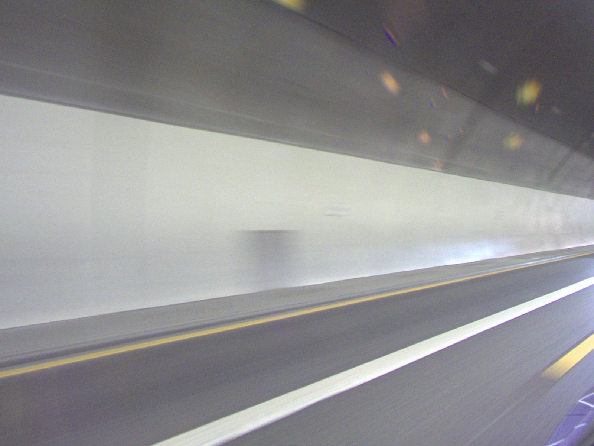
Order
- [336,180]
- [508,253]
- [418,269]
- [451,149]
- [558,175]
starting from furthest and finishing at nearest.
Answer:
[558,175]
[508,253]
[451,149]
[418,269]
[336,180]

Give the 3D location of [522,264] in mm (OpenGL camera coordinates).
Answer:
(7757, -1363, -12768)

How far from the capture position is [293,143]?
7933 mm

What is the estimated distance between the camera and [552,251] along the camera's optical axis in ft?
58.6

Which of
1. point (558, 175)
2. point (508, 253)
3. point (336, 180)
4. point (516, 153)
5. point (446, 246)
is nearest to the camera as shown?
point (336, 180)

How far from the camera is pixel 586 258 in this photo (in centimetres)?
1511

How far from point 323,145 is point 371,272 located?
3.51m

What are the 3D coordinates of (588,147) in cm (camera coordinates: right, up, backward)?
(1472, 365, -1866)

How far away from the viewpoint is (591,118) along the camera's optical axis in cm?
1591

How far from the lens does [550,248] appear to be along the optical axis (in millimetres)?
18977

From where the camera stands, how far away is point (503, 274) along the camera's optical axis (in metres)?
10.5

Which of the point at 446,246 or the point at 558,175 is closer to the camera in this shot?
the point at 446,246

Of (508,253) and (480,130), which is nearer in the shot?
(480,130)

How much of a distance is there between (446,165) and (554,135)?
706 centimetres

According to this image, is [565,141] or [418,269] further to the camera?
[565,141]

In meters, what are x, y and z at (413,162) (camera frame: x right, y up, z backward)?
(3.41, 1.72, -10.87)

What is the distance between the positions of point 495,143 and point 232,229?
10.6 meters

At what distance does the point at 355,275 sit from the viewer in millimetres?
9385

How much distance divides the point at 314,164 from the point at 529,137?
10.4 m

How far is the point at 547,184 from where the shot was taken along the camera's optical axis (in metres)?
18.4

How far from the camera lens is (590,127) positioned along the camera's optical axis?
16.8 meters

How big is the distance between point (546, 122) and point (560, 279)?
739cm

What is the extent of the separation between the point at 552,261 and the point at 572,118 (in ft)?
19.6
